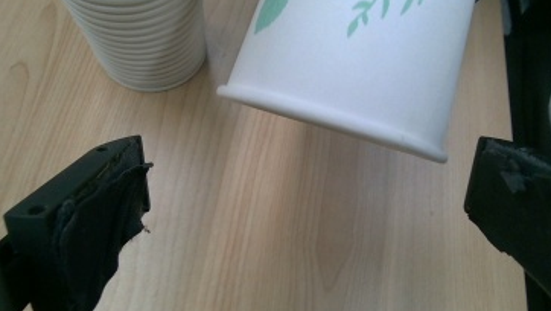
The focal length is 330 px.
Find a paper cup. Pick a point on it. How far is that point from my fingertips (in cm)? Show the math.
Where the fingertips would meet: pixel (301, 149), depth: about 11.2 cm
Paper cup: pixel (347, 64), depth: about 7.1 cm
Forward = object depth - fingertip depth = 7.1 - 11.2 = -4.1 cm
Right of the fingertips: about 0.6 cm
Down from the fingertips: about -1.9 cm
Total distance = sqrt(forward^2 + right^2 + down^2) = sqrt((-4.1)^2 + 0.6^2 + (-1.9)^2) = 4.6 cm
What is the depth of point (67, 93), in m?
0.214
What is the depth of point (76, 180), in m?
0.068
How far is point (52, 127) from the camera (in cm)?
20.5
